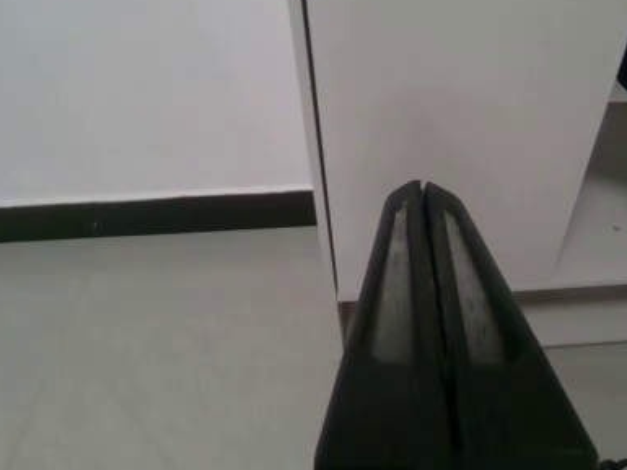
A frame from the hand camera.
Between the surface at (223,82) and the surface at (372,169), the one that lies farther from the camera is the surface at (223,82).
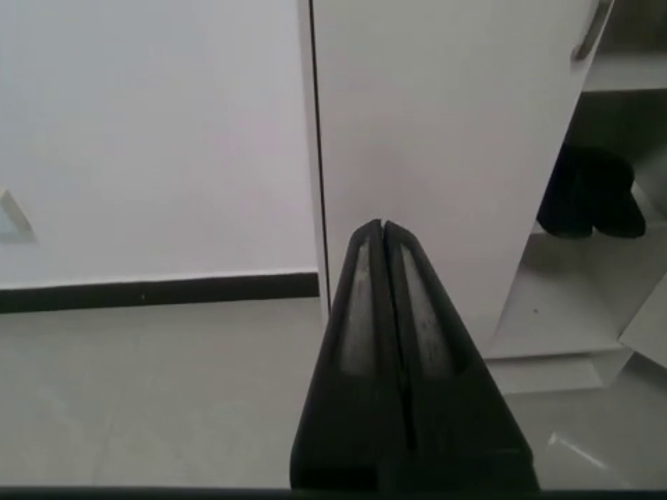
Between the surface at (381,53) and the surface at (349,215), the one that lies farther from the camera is the surface at (349,215).
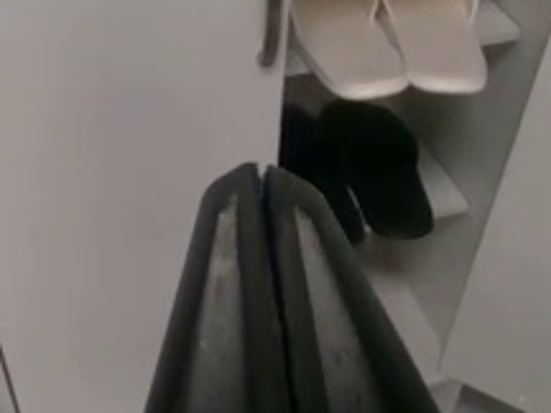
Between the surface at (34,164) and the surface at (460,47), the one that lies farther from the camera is the surface at (460,47).
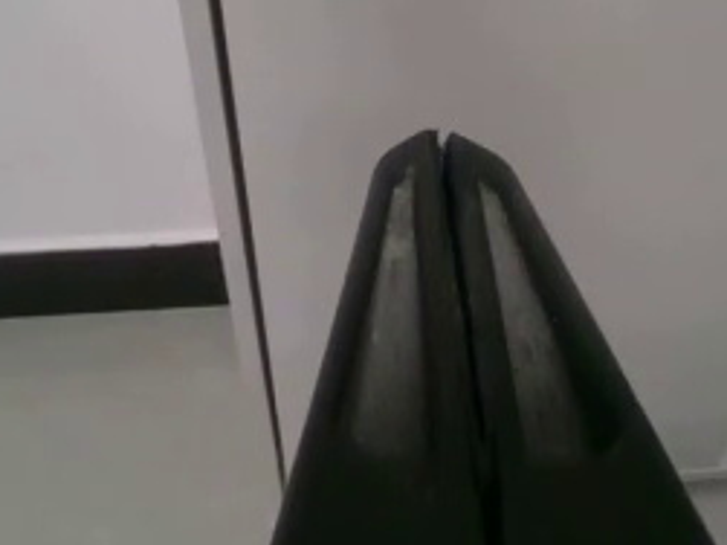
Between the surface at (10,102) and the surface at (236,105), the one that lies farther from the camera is the surface at (10,102).
